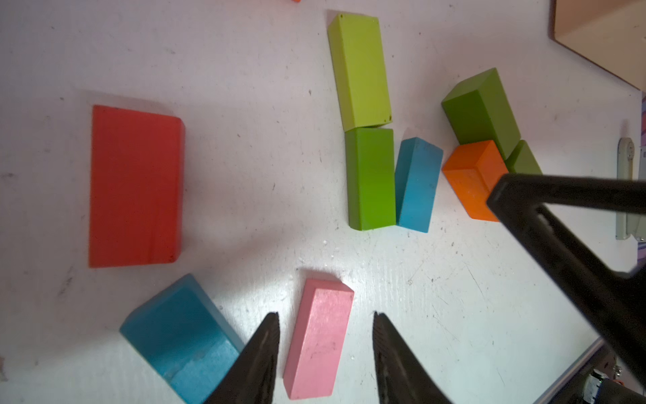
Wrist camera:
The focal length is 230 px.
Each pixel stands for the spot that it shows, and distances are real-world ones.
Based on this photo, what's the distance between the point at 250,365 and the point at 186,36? 13.6 cm
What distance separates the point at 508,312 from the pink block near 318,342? 23.3 cm
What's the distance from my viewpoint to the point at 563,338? 30.3 cm
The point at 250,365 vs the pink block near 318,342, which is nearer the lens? the point at 250,365
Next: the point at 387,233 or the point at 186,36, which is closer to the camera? the point at 186,36
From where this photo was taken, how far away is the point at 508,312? 24.3 cm
